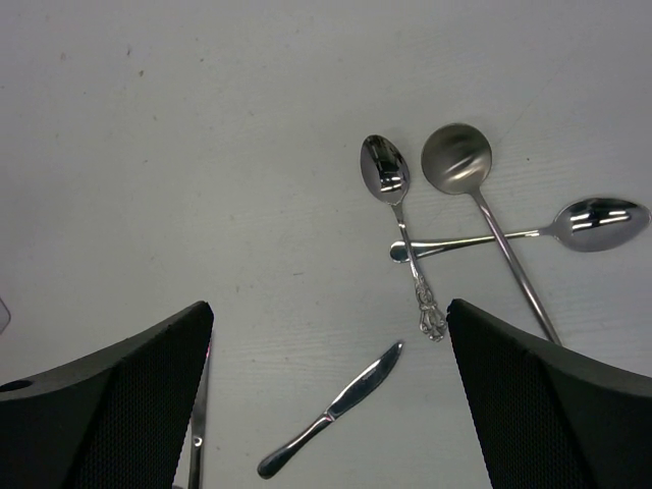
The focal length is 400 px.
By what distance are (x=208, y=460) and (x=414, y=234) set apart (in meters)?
0.30

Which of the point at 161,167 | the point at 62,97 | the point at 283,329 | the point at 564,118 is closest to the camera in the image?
the point at 564,118

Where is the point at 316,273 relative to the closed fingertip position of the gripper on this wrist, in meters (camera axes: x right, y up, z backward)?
(-0.014, -0.002, -0.193)

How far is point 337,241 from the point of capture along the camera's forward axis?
0.34 meters

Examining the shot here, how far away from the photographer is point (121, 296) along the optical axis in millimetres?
415

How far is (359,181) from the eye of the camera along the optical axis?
1.068 ft

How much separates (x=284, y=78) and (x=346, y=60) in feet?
0.18

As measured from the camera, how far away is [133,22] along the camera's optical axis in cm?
38.7

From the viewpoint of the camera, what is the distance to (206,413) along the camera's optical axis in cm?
38.9

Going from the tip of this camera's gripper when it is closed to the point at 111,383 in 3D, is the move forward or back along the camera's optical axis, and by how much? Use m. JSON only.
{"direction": "back", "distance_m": 0.069}

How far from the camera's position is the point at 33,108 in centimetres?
43.8

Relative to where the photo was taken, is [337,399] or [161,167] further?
[161,167]

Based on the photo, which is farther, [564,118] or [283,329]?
[283,329]

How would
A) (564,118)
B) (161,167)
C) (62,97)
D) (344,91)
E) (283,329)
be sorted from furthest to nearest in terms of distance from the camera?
(62,97) → (161,167) → (283,329) → (344,91) → (564,118)

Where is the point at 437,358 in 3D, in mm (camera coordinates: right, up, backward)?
(81, -84, -314)

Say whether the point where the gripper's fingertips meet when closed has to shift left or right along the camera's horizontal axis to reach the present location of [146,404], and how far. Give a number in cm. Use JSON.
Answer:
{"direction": "left", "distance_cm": 4.4}

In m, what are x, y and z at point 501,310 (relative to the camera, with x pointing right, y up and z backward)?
(0.125, -0.044, -0.297)

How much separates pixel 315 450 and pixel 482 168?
275 millimetres

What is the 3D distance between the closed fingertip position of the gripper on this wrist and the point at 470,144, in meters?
0.18

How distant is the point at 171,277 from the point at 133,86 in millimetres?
193

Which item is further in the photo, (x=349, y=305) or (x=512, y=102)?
(x=349, y=305)

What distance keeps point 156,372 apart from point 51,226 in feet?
1.44

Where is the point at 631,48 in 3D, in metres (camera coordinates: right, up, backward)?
(0.196, 0.133, -0.261)

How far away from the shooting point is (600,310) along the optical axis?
0.28 m

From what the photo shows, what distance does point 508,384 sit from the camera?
98 millimetres

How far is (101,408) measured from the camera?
0.08 metres

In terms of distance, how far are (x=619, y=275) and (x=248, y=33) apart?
35.0 cm
